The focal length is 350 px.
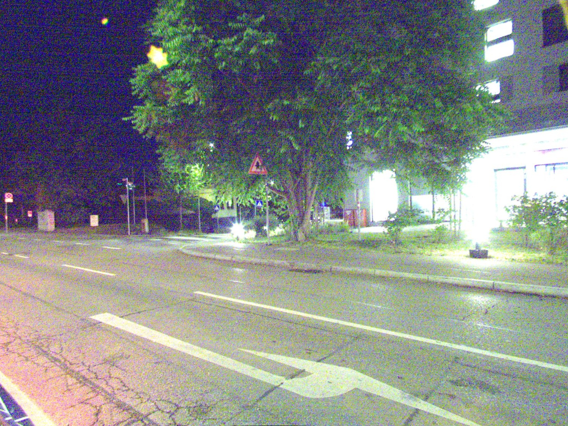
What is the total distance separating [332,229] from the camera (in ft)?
65.8

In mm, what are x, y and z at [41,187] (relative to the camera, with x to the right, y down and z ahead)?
(-19092, -1943, 27298)

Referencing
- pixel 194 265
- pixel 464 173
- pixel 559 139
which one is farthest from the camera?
pixel 559 139

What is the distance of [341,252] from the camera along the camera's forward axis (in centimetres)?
1033

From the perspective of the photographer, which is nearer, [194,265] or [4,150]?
[194,265]

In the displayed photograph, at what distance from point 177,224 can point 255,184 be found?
2730cm

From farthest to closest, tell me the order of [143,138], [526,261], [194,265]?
[143,138]
[194,265]
[526,261]

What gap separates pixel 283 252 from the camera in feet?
35.1

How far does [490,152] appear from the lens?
12.1m

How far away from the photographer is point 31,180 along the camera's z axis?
3053 centimetres

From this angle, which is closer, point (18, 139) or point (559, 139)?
point (559, 139)

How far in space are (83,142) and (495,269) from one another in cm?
3006

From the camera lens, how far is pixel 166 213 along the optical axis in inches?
1499

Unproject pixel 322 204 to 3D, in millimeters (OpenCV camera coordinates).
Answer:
(1799, -402, 16760)

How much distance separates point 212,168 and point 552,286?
38.0 feet

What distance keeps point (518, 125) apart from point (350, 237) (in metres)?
8.68

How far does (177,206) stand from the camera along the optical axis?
38024 millimetres

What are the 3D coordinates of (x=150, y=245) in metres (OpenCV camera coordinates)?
(-6.82, 1.60, 17.95)

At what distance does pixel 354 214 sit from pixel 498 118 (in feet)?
53.6

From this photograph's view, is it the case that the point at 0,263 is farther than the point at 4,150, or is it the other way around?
the point at 4,150

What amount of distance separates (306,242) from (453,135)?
590cm

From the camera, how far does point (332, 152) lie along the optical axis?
1038 cm

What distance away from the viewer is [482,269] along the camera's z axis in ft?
24.0
